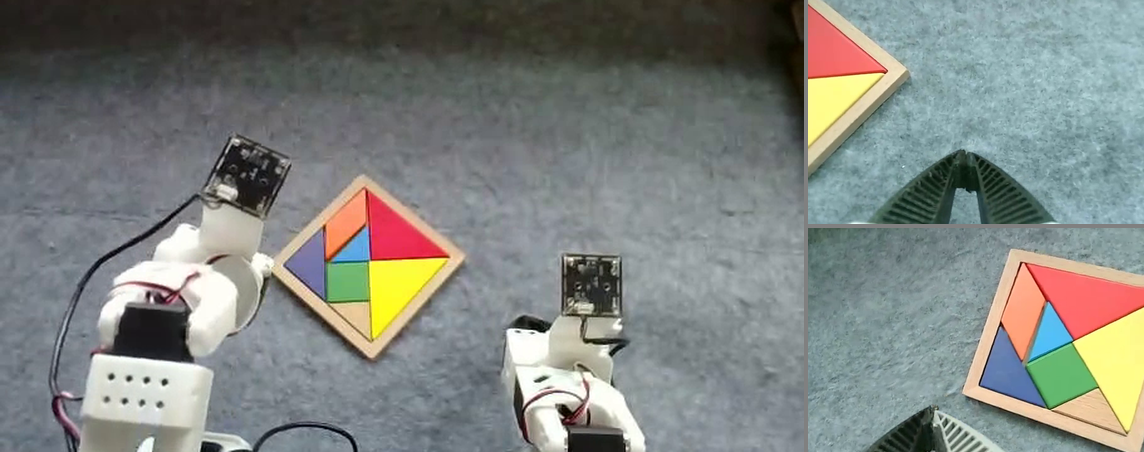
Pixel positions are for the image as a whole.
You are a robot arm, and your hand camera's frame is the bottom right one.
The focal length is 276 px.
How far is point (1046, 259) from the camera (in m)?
0.207
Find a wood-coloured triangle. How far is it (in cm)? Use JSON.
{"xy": [1088, 409], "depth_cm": 18.5}
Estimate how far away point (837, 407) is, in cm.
23.5
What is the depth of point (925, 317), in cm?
23.0
